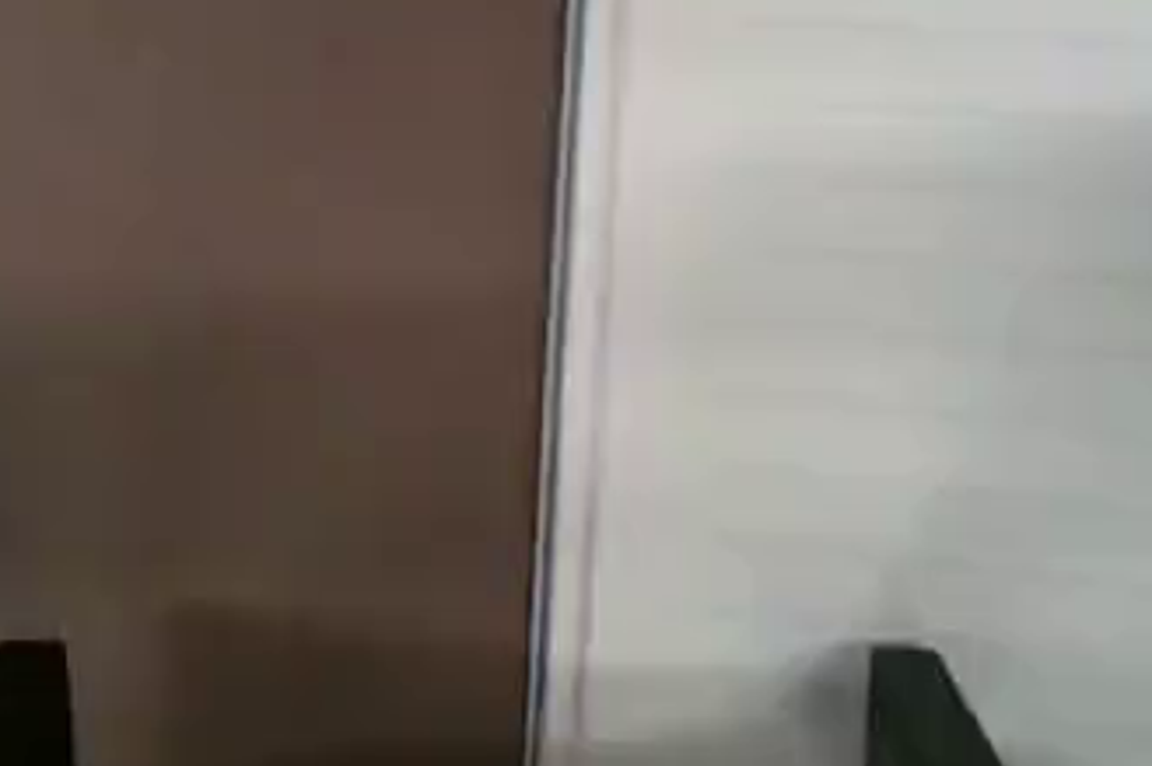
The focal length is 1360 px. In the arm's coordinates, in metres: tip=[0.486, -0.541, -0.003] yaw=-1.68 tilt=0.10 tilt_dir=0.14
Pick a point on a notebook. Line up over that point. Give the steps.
Notebook: at (1115, 190)
Where the gripper would land: (479, 656)
Gap right in the picture ≈ 0.068 m
Gap up in the picture ≈ 0.055 m
Picture right, in the arm's axes = (cos(yaw), sin(yaw)) = (cos(-1.68), sin(-1.68)) = (-0.109, -0.994)
Picture up, in the arm's axes = (-sin(yaw), cos(yaw)) = (0.994, -0.109)
Move = gap right · picture right + gap up · picture up = 0.068 · (-0.109, -0.994) + 0.055 · (0.994, -0.109) = (0.047, -0.074) m
New position = tip + move = (0.486, -0.541) + (0.047, -0.074) = (0.533, -0.615) m
Length of the move = √(0.047² + (-0.074)²) = 0.088 m
Lined up to begin with (within 0.02 m)? 0.088 ≥ 0.02, so no
